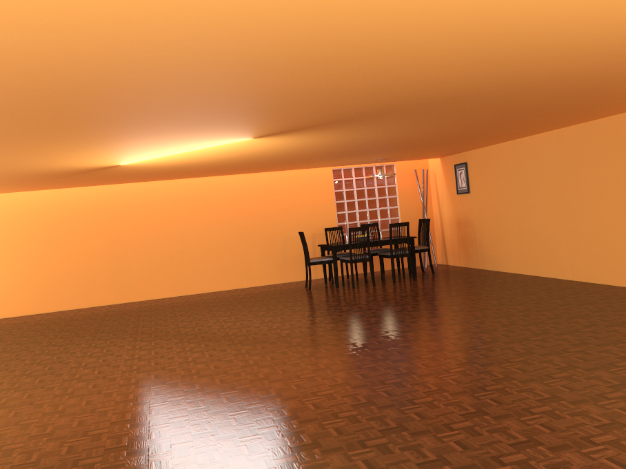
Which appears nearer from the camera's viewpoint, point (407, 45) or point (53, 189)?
point (407, 45)

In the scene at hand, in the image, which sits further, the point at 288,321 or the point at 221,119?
the point at 288,321

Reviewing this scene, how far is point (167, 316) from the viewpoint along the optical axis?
7.19 metres

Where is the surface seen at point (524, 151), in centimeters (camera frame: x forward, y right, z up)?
(755, 260, 103)

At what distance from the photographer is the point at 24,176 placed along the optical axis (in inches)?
247

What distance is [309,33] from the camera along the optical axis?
7.42 feet

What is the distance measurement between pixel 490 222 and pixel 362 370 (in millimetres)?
5099

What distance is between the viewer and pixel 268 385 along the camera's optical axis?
12.6ft

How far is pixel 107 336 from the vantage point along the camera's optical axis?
621 cm

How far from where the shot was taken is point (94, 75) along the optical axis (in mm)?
2548

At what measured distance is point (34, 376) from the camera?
4.72 metres

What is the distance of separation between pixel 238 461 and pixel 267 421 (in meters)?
0.49

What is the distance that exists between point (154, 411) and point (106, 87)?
1.84 meters

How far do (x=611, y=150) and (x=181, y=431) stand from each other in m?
5.09

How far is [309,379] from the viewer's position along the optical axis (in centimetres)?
387

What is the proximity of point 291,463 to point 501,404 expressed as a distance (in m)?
1.14

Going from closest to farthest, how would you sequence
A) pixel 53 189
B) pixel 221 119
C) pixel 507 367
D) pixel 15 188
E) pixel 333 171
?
pixel 507 367 → pixel 221 119 → pixel 15 188 → pixel 53 189 → pixel 333 171

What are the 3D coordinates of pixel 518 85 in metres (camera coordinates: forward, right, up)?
(3.81, 1.28, 0.93)

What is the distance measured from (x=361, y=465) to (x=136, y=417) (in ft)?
4.93

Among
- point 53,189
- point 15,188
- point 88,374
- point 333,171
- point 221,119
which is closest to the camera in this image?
point 221,119

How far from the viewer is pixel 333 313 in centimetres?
626

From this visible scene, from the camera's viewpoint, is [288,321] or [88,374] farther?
[288,321]

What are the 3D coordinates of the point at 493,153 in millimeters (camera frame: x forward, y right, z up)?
(8213, 2425, 1092)
